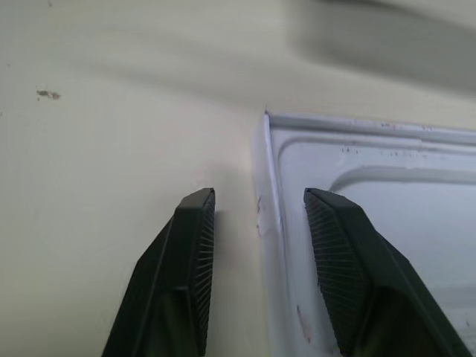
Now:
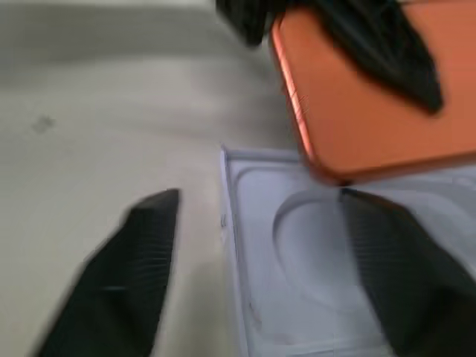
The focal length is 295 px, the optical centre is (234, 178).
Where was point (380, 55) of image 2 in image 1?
out of view
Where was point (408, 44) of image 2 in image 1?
out of view
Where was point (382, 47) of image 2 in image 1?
out of view
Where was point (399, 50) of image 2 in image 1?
out of view
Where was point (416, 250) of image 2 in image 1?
on the gripper
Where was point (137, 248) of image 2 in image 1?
on the gripper
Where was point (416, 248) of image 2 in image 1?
on the gripper
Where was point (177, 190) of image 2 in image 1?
on the gripper
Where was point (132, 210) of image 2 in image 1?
on the gripper
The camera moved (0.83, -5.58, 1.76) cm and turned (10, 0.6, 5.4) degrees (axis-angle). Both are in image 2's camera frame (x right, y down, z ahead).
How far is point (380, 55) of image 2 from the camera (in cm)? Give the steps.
Same point in image 1: out of view, so can't triangulate
Depth ≈ 10.0 cm
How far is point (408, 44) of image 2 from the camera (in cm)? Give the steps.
Same point in image 1: out of view, so can't triangulate
Depth ≈ 10.1 cm
